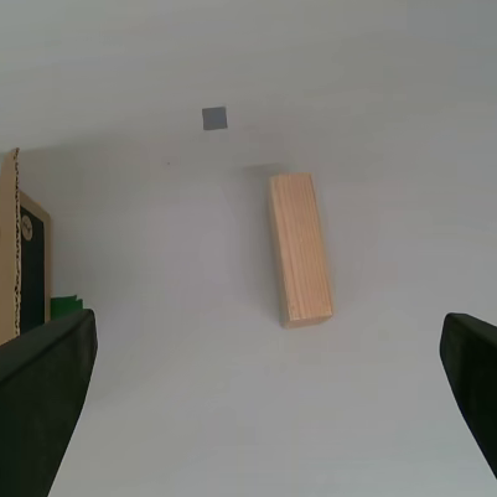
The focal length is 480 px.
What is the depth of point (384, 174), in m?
0.47
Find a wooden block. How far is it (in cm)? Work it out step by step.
Pixel: (306, 291)
Edges: (291, 173), (309, 323)
Span in the image = √((309 - 291)² + (323 - 173)²) = 151 px
Physical span ≈ 12.6 cm
Distance = focal length · physical span / span in the image = 480 · 12.6 / 151 = 40.1 cm
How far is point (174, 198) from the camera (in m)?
0.47
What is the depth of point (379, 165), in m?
0.48
